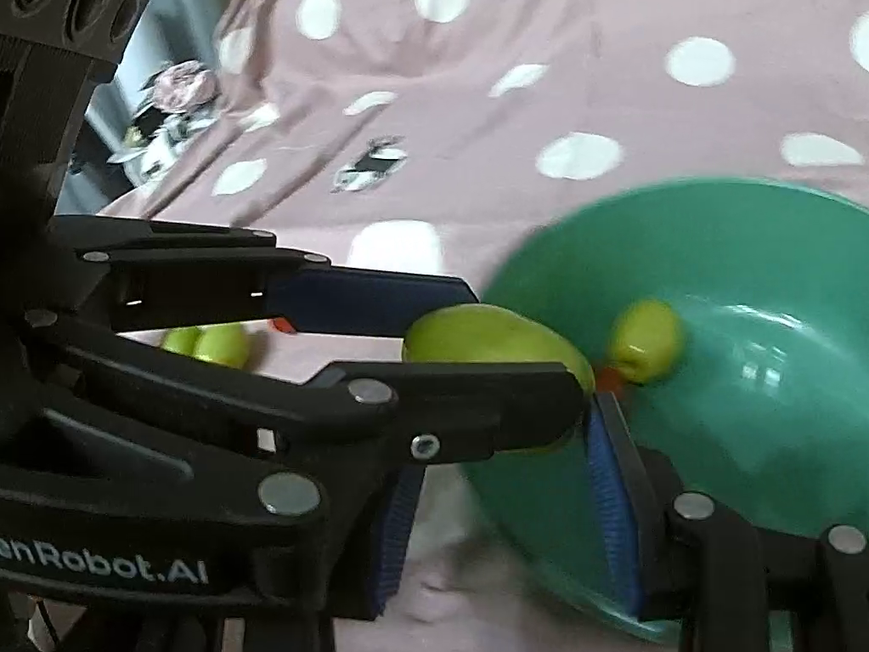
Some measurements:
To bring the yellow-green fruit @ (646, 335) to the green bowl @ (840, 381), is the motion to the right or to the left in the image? right
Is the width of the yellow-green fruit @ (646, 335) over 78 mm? no
